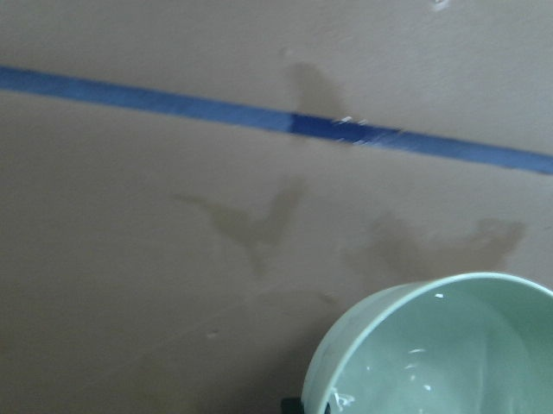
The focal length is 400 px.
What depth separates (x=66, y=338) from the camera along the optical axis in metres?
0.168

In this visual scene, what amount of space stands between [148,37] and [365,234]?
137mm

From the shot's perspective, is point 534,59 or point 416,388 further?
point 534,59

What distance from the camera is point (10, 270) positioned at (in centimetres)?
16.3

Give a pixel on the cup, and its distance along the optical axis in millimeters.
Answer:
(441, 346), 189 millimeters

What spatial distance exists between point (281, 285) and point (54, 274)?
0.098 meters

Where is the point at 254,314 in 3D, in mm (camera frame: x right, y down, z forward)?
(-10, 49, 186)

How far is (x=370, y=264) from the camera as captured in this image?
0.649 feet

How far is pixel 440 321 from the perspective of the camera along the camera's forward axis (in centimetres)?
18.7

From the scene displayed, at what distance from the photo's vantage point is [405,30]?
205 millimetres

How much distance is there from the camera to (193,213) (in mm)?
179

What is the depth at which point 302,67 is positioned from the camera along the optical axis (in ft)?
0.639

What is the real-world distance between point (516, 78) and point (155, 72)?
7.41 inches

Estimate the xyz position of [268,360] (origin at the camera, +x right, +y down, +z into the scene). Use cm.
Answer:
(-0.4, 7.0, 18.6)

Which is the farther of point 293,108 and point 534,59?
point 534,59

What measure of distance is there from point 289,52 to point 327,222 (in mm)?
84

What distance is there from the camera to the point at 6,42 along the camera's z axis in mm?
169
